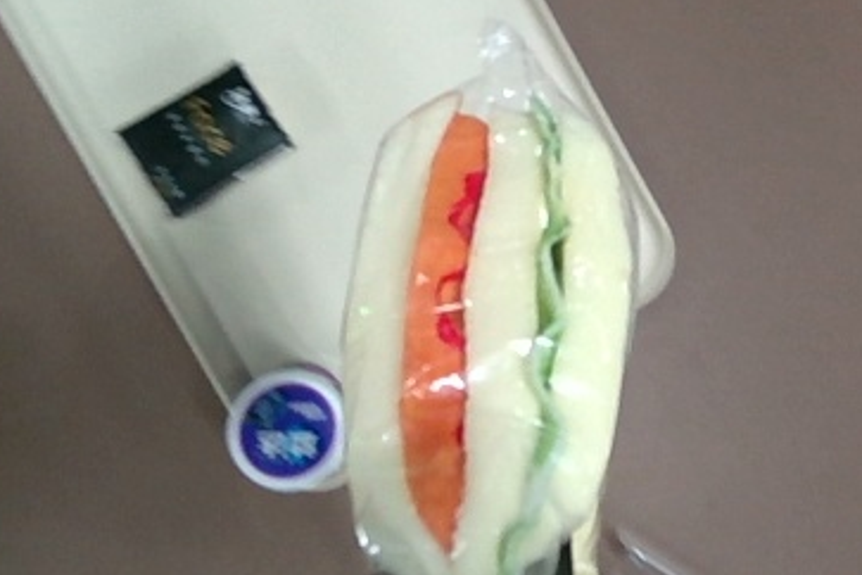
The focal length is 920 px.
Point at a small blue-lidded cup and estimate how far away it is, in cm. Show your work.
Location: (288, 409)
Opposite edges: (284, 369), (284, 490)
Apparent size = 490 - 369 = 121 px
Real size ≈ 5.7 cm
Depth = focal length × real size / apparent size = 920 × 5.7 / 121 = 43.3 cm
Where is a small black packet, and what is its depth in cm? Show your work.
Location: (210, 131)
Opposite edges: (148, 175), (263, 103)
Apparent size = √((263 - 148)² + (175 - 103)²) = 136 px
Real size ≈ 7.0 cm
Depth = focal length × real size / apparent size = 920 × 7.0 / 136 = 47.4 cm
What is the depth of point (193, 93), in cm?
48.4
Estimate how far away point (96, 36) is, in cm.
49.8
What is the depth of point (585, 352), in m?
0.14
